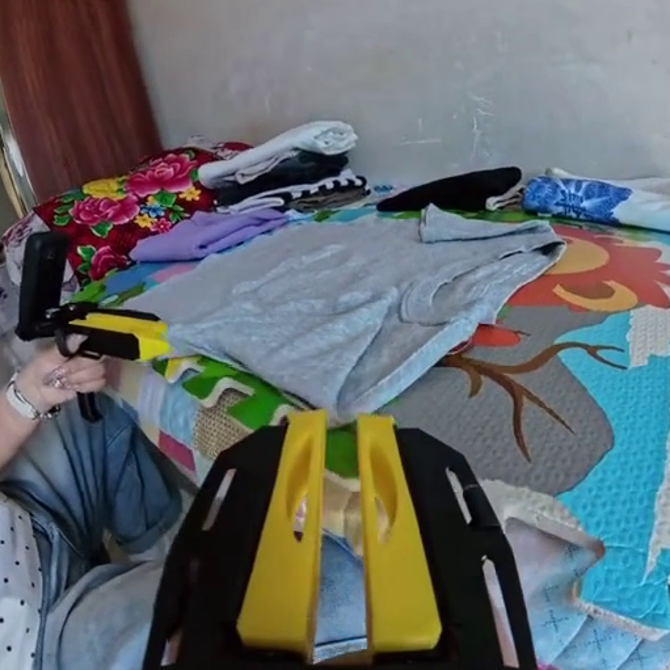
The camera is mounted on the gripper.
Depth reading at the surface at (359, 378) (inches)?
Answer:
9.9 inches
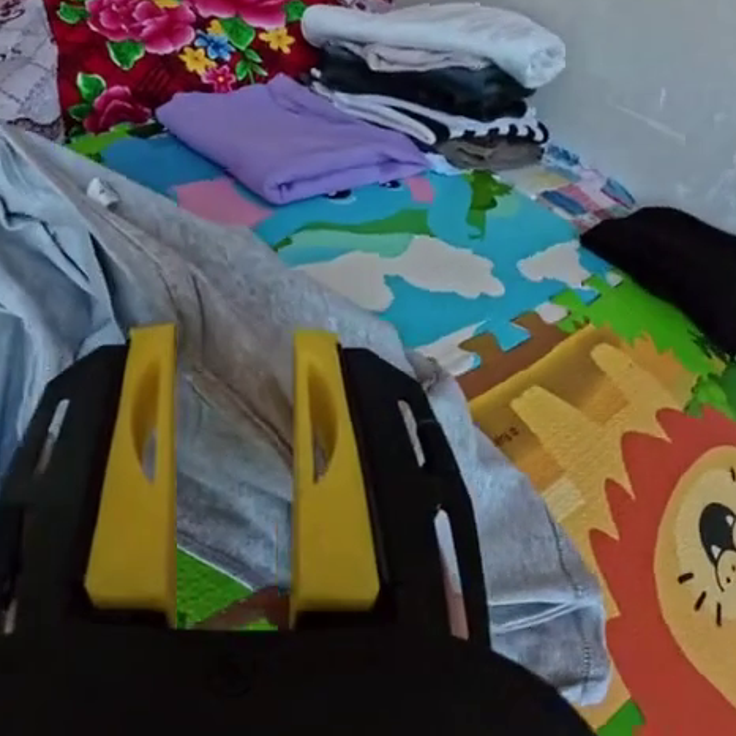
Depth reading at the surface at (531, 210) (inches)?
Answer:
25.8 inches
